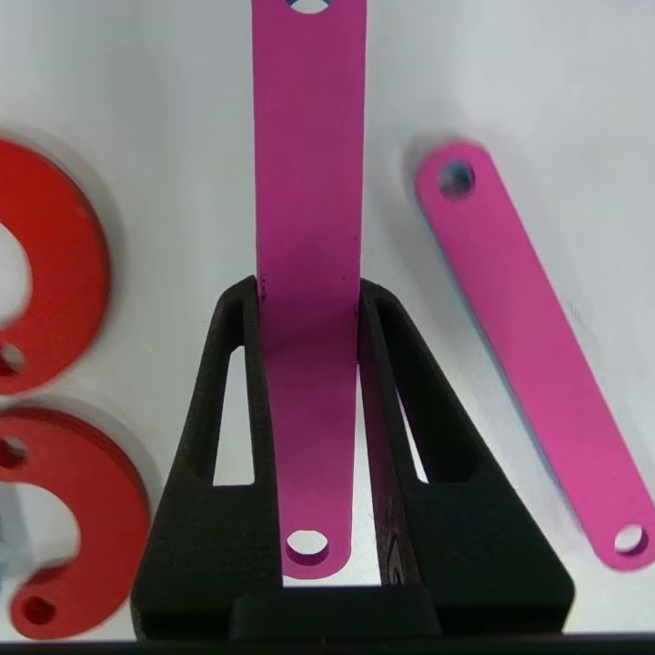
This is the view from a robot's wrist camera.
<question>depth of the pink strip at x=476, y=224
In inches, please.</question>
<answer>around 5.9 inches</answer>
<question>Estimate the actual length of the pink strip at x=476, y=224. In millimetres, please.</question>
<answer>around 128 millimetres</answer>
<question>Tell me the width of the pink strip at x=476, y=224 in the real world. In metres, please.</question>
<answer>around 0.020 metres</answer>
